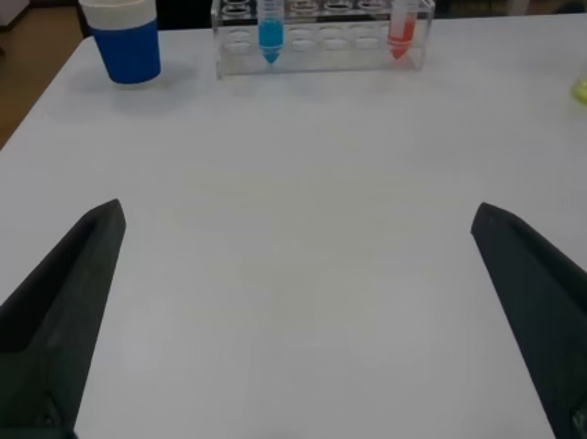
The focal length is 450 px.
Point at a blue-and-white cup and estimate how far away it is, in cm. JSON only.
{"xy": [135, 63], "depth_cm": 47.7}
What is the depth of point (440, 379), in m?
0.233
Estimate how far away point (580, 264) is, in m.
0.291
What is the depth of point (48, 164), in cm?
39.0
